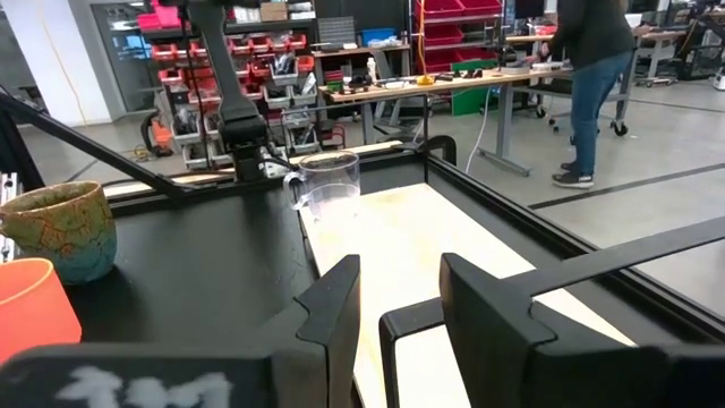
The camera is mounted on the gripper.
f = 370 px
1. how far to strafe and how far to raise or lower to aim at the orange cup seen at x=39, y=321
298 mm to the left and 153 mm down
2. Is the gripper going to be short of the handle seen at x=292, y=175 even after moving 230 mm in the direction it points? Write 1 for yes and 0 for no.
1
3. I need the approach-axis distance from the fingertips to the orange cup seen at x=39, y=321.
165 mm
4. Quick one: is the handle seen at x=292, y=175 leftward of the tool tip? Write 1 for yes and 0 for no.
1
